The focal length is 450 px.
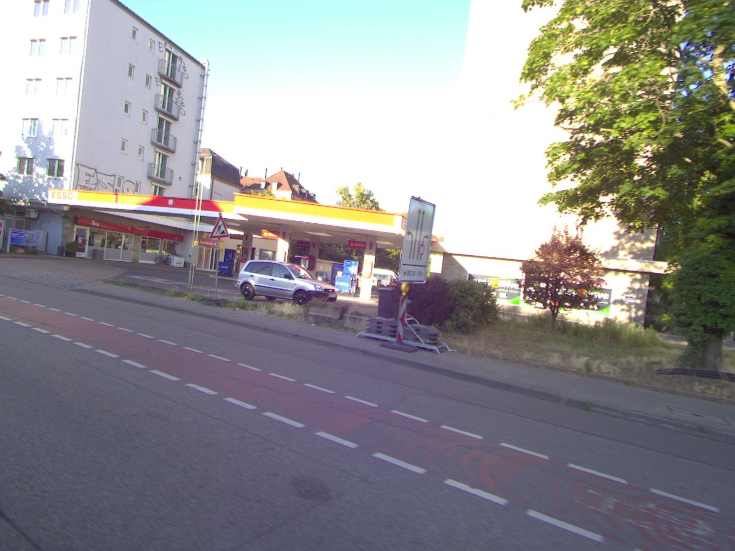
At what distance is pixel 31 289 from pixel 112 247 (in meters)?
22.0

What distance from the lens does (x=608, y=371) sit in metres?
9.90

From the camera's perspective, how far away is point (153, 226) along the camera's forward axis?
3862 cm

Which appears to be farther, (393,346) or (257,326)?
(257,326)

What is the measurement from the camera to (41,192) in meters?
31.9

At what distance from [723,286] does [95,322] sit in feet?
43.8

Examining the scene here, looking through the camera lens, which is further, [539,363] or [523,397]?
[539,363]

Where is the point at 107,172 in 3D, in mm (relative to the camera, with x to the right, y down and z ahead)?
(-19567, -7426, 33679)

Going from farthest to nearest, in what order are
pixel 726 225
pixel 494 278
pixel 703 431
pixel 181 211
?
1. pixel 494 278
2. pixel 181 211
3. pixel 726 225
4. pixel 703 431

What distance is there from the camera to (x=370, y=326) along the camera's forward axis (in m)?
11.6

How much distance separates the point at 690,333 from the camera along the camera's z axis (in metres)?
10.3

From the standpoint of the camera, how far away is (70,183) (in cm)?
3110

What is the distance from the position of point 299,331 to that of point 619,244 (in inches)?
956

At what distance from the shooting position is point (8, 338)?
6676 mm

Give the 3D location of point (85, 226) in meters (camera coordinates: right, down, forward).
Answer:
(-20.39, -3.41, 32.29)

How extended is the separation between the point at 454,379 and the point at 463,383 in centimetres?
40

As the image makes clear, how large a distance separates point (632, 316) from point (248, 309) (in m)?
24.3

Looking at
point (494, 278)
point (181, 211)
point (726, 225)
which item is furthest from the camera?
point (494, 278)

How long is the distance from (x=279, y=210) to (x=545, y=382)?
16012 mm

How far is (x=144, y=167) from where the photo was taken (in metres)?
37.0

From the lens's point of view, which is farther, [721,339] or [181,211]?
[181,211]

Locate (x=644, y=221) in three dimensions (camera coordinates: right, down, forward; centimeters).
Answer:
(872, -165, 1463)

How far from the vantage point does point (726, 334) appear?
33.8ft
